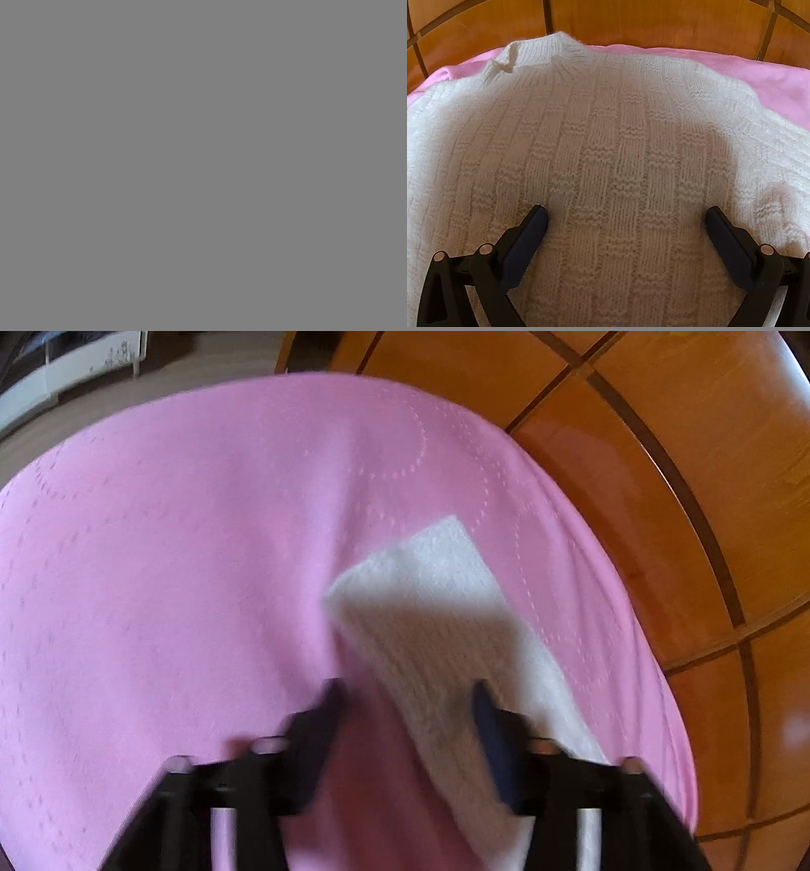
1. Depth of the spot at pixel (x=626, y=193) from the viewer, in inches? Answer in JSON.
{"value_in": 4}
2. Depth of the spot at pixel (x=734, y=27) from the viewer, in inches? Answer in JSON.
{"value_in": 9}
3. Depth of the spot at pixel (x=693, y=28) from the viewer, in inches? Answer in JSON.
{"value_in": 10}
